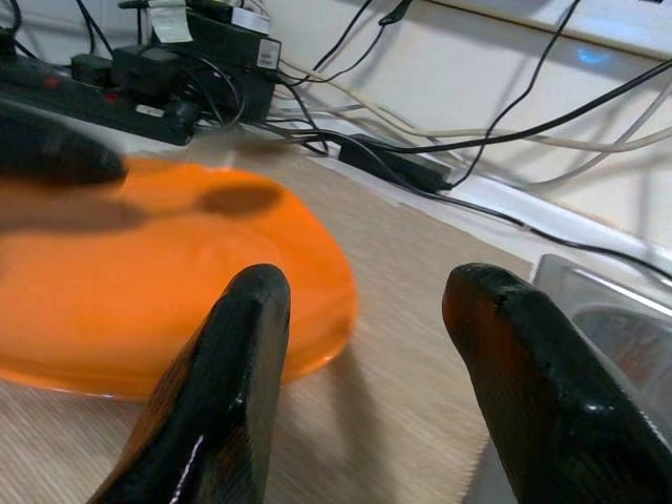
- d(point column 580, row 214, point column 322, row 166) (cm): 29.8
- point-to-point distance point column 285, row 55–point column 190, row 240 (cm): 42.9
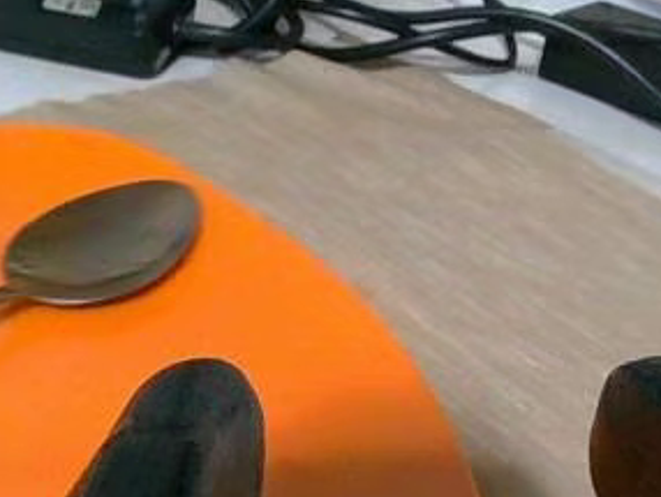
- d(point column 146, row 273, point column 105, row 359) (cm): 2.8
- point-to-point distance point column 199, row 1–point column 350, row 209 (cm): 17.9
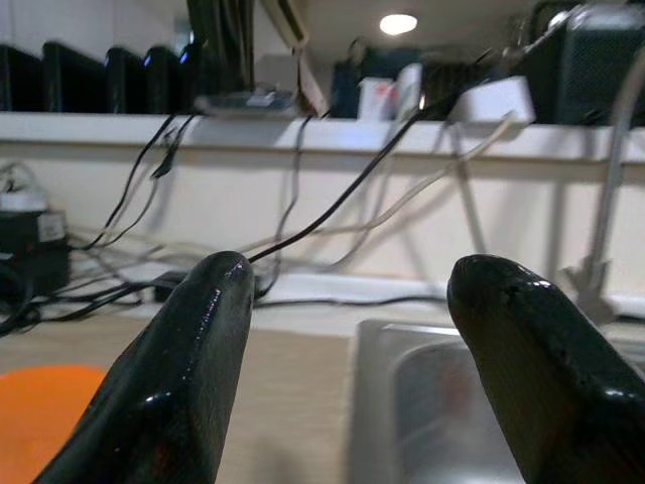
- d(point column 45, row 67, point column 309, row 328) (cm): 55.5
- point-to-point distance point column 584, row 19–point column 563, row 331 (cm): 65.2
